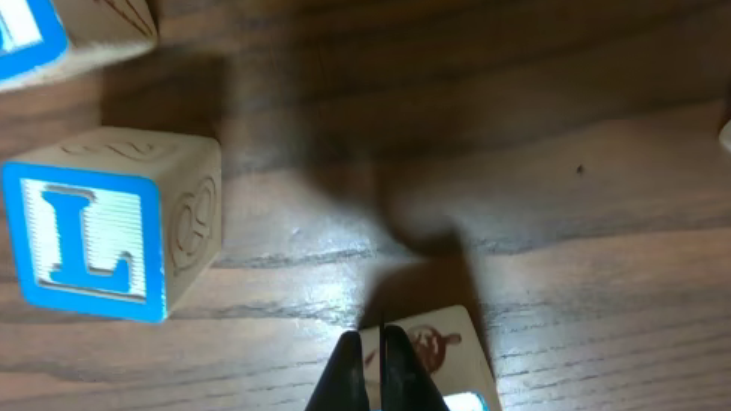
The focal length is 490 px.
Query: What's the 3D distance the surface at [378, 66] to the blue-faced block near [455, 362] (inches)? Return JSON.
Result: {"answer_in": 2.6}
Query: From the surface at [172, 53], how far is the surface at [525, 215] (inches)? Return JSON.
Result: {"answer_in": 3.5}
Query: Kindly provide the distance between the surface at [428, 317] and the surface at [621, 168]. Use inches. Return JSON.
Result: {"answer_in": 2.2}
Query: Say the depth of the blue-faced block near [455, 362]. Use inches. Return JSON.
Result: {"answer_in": 4.3}
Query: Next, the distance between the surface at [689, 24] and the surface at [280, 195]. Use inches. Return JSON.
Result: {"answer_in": 3.7}
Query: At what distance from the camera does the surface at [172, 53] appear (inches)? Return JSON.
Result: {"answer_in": 4.2}
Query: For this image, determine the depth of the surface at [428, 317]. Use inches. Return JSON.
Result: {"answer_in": 4.8}
